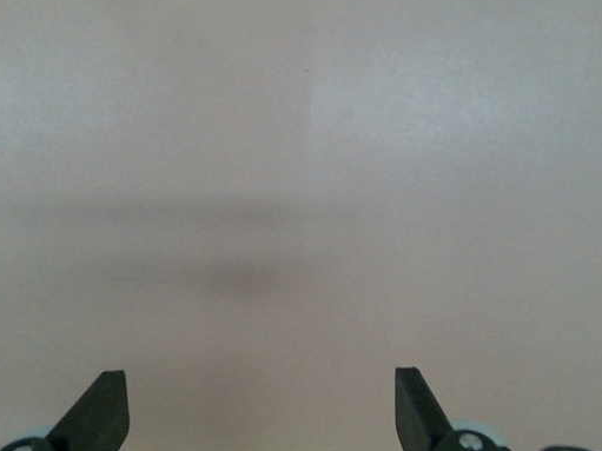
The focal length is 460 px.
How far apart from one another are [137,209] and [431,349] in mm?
455

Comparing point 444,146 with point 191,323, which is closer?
point 444,146

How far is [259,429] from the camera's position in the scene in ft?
2.23

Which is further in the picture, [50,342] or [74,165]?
[50,342]

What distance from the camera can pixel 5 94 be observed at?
2.062 feet

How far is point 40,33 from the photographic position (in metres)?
0.61

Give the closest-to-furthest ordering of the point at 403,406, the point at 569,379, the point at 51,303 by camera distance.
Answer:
1. the point at 403,406
2. the point at 569,379
3. the point at 51,303

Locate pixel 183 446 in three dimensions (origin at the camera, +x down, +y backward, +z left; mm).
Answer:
(337, -698, 179)

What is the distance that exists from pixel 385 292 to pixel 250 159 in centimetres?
25.8

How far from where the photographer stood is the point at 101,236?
652 millimetres

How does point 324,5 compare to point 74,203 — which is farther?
point 74,203

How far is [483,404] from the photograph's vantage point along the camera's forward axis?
0.64 metres

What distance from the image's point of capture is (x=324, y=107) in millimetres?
593

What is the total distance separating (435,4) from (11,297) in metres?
0.73

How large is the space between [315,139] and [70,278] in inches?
16.29

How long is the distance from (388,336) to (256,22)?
18.00 inches

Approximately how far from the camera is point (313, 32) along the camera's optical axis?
57.8 cm

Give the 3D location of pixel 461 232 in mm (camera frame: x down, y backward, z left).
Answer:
(9, -605, -211)

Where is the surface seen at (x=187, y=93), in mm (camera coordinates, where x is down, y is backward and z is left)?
(-178, -606, 153)

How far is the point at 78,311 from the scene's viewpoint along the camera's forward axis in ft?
2.22

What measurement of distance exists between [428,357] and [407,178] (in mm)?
250

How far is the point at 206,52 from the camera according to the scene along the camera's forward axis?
59.4 cm

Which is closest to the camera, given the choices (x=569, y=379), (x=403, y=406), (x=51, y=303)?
(x=403, y=406)
